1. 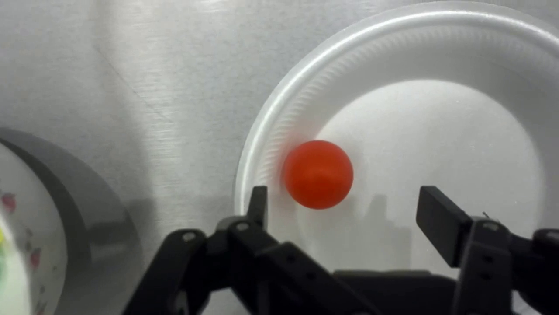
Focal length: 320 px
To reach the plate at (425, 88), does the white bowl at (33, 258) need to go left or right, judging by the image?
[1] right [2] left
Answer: 1
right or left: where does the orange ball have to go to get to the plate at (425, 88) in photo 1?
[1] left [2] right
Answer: 2
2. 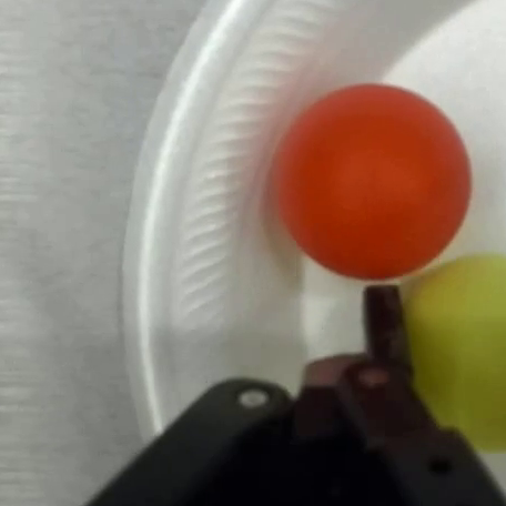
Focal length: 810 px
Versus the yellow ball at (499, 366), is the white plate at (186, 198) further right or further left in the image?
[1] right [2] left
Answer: 2
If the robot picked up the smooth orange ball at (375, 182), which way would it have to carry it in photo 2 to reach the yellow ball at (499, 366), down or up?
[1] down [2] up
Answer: 1
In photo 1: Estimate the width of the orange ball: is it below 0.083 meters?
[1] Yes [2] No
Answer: 1
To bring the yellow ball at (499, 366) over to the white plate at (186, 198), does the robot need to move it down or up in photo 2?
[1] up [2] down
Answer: 1
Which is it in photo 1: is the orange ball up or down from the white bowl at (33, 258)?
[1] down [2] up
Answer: 2
